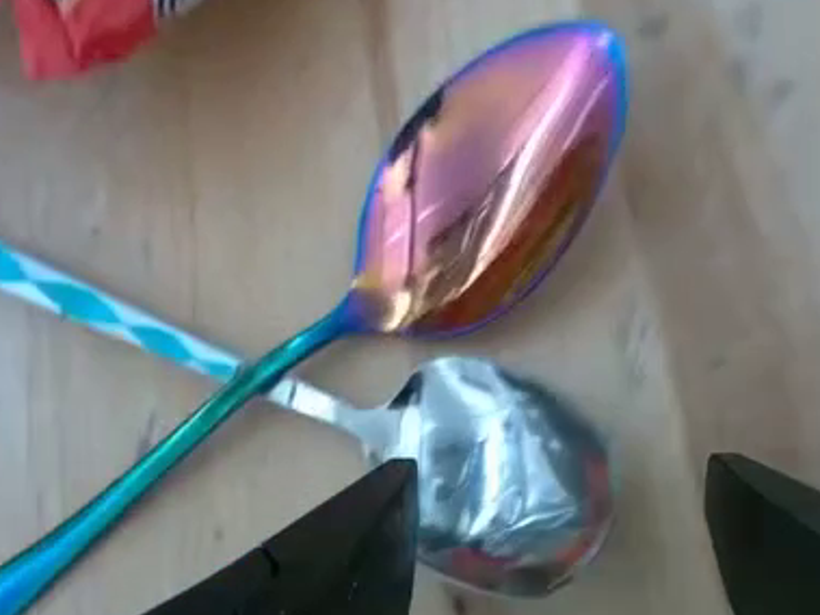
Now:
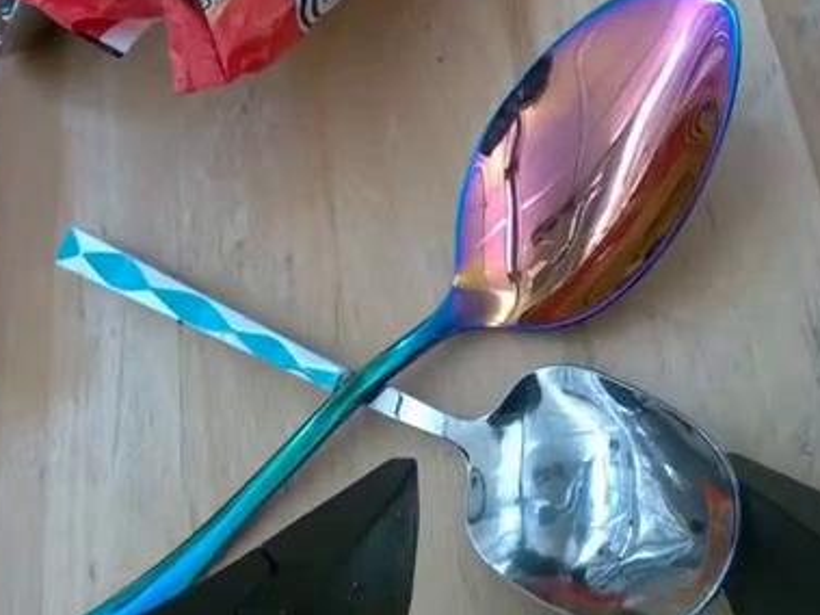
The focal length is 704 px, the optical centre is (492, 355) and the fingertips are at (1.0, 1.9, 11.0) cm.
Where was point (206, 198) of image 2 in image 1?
[58, 182]
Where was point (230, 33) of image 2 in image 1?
[83, 25]
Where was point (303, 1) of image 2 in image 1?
[161, 0]
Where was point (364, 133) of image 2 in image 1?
[225, 128]
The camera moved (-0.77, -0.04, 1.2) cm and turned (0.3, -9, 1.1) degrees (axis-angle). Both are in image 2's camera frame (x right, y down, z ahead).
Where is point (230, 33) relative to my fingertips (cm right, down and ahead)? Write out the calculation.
Match in image 1: (83, 25)
Lens distortion: small
Without the rotation = (83, 25) rotated by (-0.3, 9, -1.1) degrees = (215, 60)
Shift in y = 60 - 33 = 27 px
Pixels from centre = 60 - 355 = -295 px
Depth = (focal length × move down - pixels from centre × move ahead) / shift = (704 × (-0.04) - (-295) × 1.2) / 27 = (-28.16 - (-354)) / 27 = 325.84 / 27 = 12.1 cm
Right of the camera = (x - centre x) × depth / focal length = (230 - 492) × 12.1 / 704 = -4.5 cm
Down from the camera = (y - centre y) × depth / focal length = (33 - 355) × 12.1 / 704 = -5.5 cm
From the fingertips = (right, down, depth) - fingertips = (-4.5, -5.5, 12.1) - (1.0, 1.9, 11.0) = (-5.5, -7.4, 1.1) cm
Would the fingertips close on that exact spot? no
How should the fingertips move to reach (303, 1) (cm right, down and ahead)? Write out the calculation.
Match in image 1: (161, 0)
Lens distortion: small
Without the rotation = (161, 0) rotated by (-0.3, 9, -1.1) degrees = (282, 30)
Shift in y = 30 - 1 = 29 px
Pixels from centre = 30 - 355 = -325 px
Depth = (focal length × move down - pixels from centre × move ahead) / shift = (704 × (-0.04) - (-325) × 1.2) / 29 = (-28.16 - (-390)) / 29 = 361.84 / 29 = 12.5 cm
Right of the camera = (x - centre x) × depth / focal length = (303 - 492) × 12.5 / 704 = -3.4 cm
Down from the camera = (y - centre y) × depth / focal length = (1 - 355) × 12.5 / 704 = -6.3 cm
From the fingertips = (right, down, depth) - fingertips = (-3.4, -6.3, 12.5) - (1.0, 1.9, 11.0) = (-4.4, -8.2, 1.5) cm
Would the fingertips close on that exact spot? no
